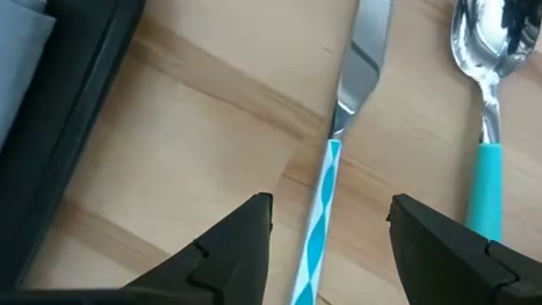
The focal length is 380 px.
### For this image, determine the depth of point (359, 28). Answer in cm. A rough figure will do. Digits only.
17

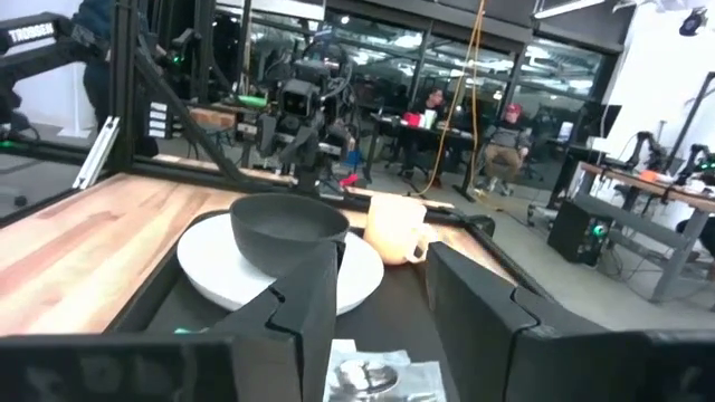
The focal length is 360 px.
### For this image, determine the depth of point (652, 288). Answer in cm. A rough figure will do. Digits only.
278

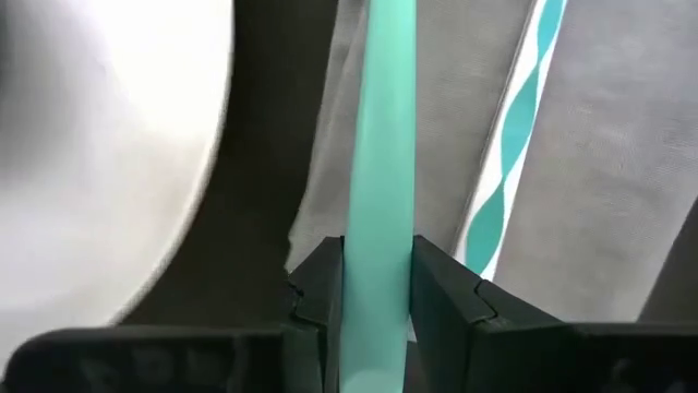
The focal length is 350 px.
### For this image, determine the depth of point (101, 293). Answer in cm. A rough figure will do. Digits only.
12

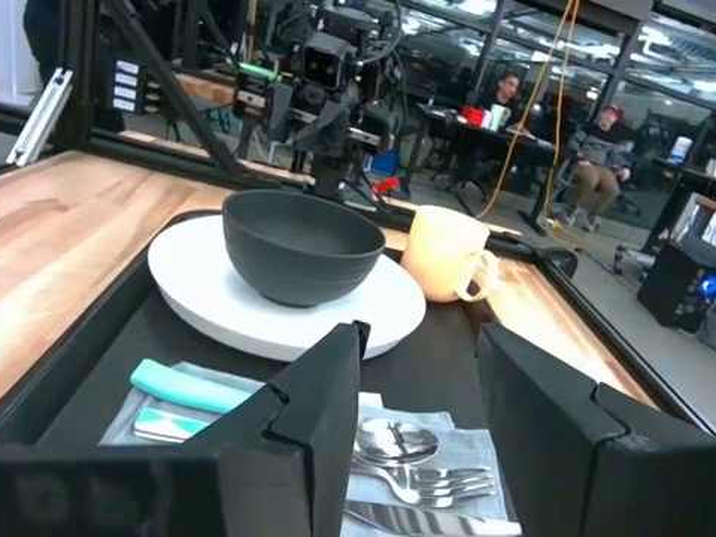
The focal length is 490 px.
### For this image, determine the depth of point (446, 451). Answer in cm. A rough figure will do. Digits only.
32

